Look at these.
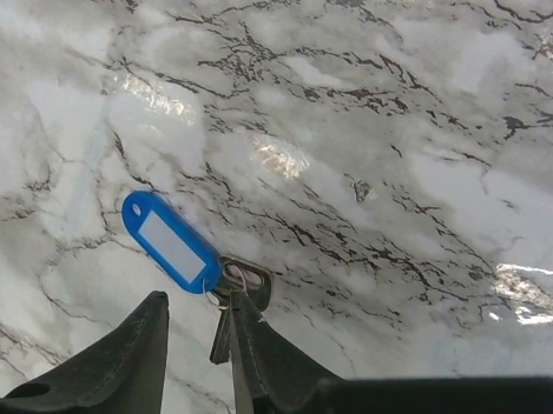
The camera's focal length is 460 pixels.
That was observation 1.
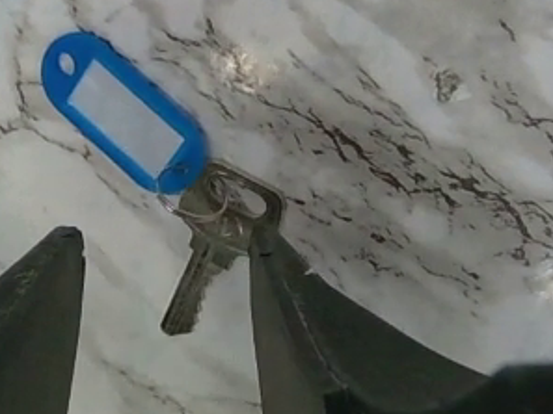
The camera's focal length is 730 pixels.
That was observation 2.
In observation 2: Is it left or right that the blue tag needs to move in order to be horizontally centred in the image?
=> right
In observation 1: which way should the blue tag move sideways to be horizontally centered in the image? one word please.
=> right
